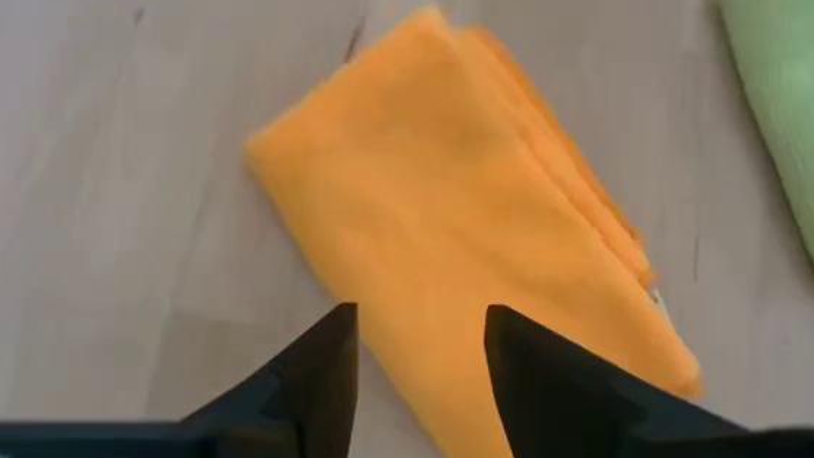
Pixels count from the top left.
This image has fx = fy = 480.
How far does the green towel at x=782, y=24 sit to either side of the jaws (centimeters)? Right 17.1 cm.
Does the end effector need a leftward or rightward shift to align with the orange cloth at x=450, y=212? Right.
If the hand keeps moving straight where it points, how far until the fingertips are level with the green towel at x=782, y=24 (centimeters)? About 13.6 cm.
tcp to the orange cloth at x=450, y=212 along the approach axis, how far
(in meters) About 0.067 m.
